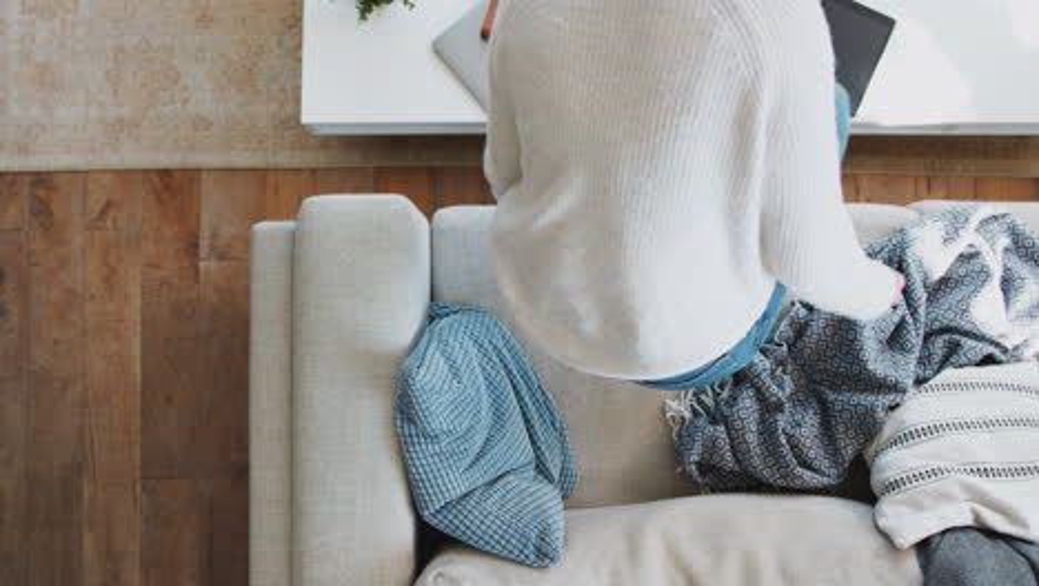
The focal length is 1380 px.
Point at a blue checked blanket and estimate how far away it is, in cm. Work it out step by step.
Location: (485, 438)
Endpoints: (436, 302), (529, 564)
Size in pixels = sqrt((529 - 436)^2 + (564 - 302)^2) = 278 px
True size ≈ 46.0 cm
Distance = focal length * true size / size in pixels = 1380 * 46.0 / 278 = 228.3 cm
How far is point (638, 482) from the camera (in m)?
2.517
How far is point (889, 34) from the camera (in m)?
2.613
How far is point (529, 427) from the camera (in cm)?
242.4
